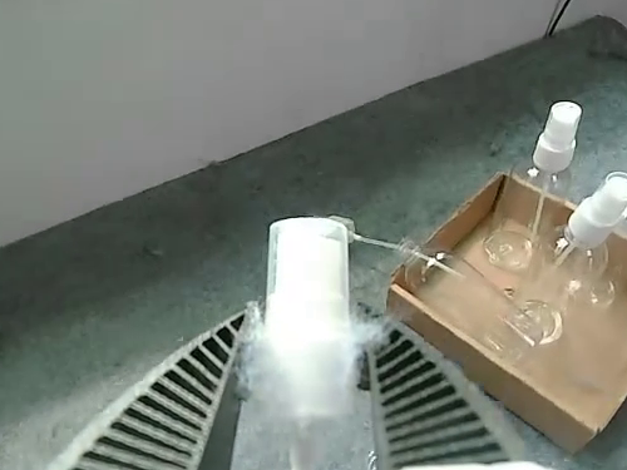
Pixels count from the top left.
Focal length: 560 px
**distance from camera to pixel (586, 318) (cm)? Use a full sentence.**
From the viewpoint of this photo, pixel (586, 318) is 44.4cm away.

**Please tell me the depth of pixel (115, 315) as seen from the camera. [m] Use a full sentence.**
The distance from the camera to pixel (115, 315) is 0.430m.

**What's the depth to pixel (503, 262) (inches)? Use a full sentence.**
Seen from the camera, pixel (503, 262) lies at a depth of 18.7in.

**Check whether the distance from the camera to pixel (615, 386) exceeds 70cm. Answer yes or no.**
no

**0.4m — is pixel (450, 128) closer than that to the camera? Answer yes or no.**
no

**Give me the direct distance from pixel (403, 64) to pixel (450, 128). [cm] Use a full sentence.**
The distance separating pixel (403, 64) and pixel (450, 128) is roughly 8.2cm.

